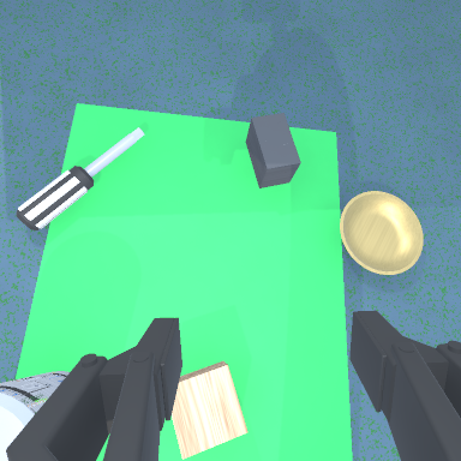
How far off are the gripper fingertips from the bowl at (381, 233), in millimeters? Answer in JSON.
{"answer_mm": 236}
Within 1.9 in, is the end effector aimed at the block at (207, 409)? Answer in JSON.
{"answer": false}
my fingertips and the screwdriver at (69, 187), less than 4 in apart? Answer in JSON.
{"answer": false}
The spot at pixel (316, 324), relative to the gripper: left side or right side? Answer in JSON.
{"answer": "right"}
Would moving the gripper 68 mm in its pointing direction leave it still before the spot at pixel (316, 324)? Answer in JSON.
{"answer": true}
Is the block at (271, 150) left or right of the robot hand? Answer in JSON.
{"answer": "right"}
